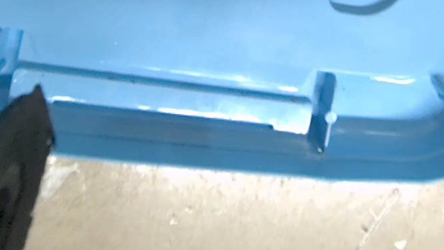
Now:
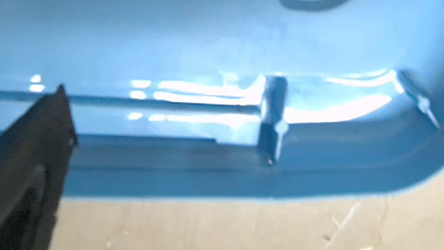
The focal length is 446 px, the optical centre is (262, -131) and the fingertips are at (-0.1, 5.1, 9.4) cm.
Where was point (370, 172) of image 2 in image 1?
[407, 164]
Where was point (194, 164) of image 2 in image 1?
[252, 146]
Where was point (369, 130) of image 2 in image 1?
[405, 127]
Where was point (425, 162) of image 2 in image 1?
out of view
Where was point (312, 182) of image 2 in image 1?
[356, 169]
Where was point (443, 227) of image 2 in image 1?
out of view
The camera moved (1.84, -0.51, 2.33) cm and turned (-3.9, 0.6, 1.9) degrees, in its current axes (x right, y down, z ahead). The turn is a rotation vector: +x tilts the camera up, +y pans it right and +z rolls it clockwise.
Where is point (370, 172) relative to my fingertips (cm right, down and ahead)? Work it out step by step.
Same point in image 1: (407, 164)
Lens distortion: small
With the camera's turn undone = (407, 164) rotated by (3.9, -0.6, -1.9) degrees = (405, 117)
Disparity in y = 117 - 172 = -55 px
Pixels from centre = 117 - (-131) = 248 px
Depth = (focal length · move down - pixels from centre · move ahead) / disparity = (446 · (-0.51) - 248 · 2.33) / (-55) = (-227.46 - 577.84) / (-55) = -805.3 / (-55) = 14.6 cm
Right of the camera ≈ 3.6 cm
Down from the camera ≈ 9.3 cm
From the fingertips = (right, down, depth) - fingertips = (3.6, 9.3, 14.6) - (-0.1, 5.1, 9.4) = (3.7, 4.2, 5.2) cm
Would closing now pinch that exact spot? no
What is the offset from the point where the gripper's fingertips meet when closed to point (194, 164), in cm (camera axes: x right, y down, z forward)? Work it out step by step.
Same point in image 1: (252, 146)
Lens distortion: small
With the camera's turn undone = (252, 146) rotated by (3.9, -0.6, -1.9) degrees = (256, 106)
Disparity in x = 256 - 194 = 62 px
Pixels from centre = 256 - 262 = -6 px
Depth = (focal length · move right - pixels from centre · move ahead) / disparity = (446 · 1.84 - (-6) · 2.33) / 62 = (820.64 - (-13.98)) / 62 = 834.62 / 62 = 13.5 cm
Right of the camera ≈ -2.1 cm
Down from the camera ≈ 8.4 cm
From the fingertips = (right, down, depth) - fingertips = (-2.1, 8.4, 13.5) - (-0.1, 5.1, 9.4) = (-2.0, 3.3, 4.1) cm
Would closing now pinch that exact spot? no
